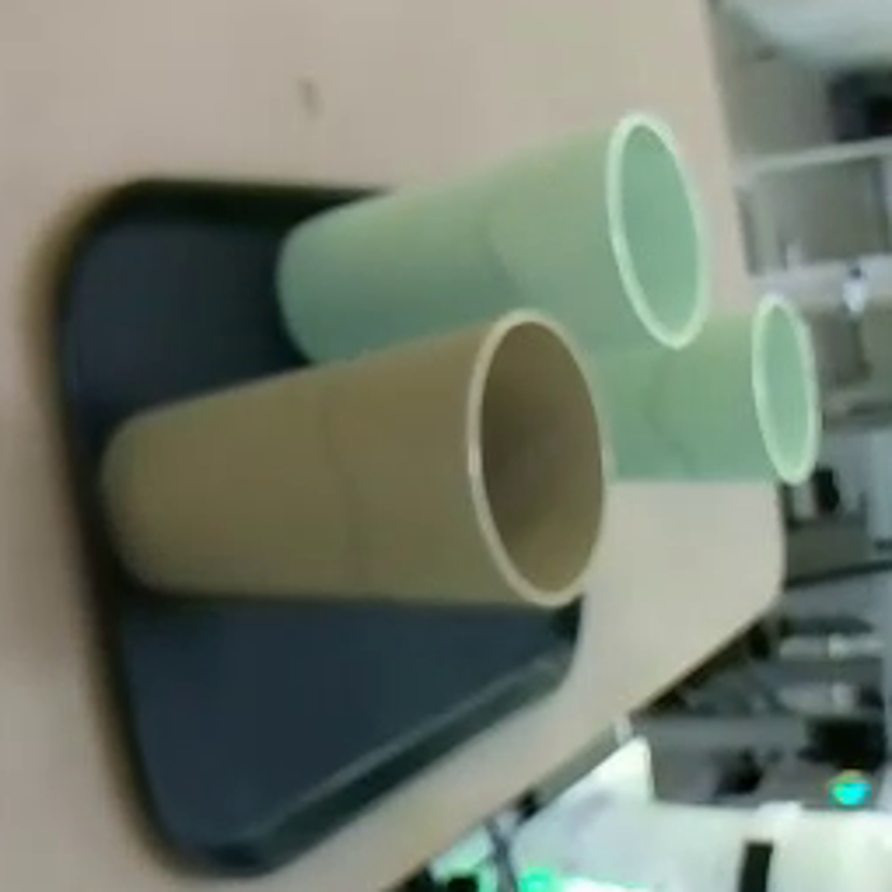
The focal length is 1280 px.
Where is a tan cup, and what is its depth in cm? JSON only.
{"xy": [425, 473], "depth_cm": 34.7}
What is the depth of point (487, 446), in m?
0.416
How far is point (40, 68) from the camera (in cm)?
41.5
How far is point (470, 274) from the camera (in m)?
0.465
